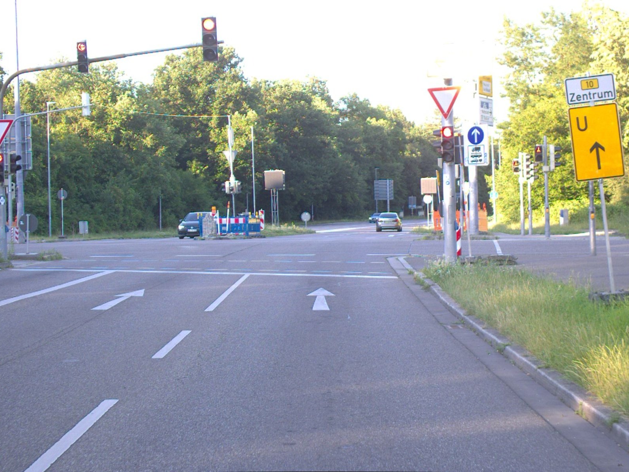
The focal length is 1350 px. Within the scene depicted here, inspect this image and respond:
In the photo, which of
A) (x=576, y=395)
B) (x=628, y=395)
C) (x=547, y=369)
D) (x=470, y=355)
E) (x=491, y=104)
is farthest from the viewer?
(x=491, y=104)

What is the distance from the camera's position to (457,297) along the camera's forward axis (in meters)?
21.2

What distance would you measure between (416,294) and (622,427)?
45.8 ft

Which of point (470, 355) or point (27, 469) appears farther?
point (470, 355)

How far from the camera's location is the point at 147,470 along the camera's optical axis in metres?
7.72

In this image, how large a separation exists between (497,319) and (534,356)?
3.76 meters

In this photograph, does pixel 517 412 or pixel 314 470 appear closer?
pixel 314 470

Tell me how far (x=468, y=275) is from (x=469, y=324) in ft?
17.6

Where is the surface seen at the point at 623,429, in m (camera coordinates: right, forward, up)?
(2.02, 8.81, -1.26)

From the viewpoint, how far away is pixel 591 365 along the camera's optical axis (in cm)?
1055

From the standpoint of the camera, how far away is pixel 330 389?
11.1 meters

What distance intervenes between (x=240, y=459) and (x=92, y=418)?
78.6 inches

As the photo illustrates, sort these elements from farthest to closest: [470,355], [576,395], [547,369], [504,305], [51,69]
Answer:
[51,69]
[504,305]
[470,355]
[547,369]
[576,395]

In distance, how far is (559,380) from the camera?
11202mm

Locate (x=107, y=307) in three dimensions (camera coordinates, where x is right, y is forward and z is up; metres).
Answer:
(-3.06, 19.89, -1.05)

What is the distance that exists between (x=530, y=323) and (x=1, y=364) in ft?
17.6

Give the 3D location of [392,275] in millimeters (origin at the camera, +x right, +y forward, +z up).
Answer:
(1624, 27844, -819)

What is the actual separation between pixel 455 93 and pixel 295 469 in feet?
75.2

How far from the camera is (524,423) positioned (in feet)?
31.1

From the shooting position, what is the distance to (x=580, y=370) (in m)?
11.0

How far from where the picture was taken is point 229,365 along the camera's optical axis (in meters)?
13.0

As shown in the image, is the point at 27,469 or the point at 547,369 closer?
the point at 27,469

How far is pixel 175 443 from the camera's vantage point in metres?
8.60
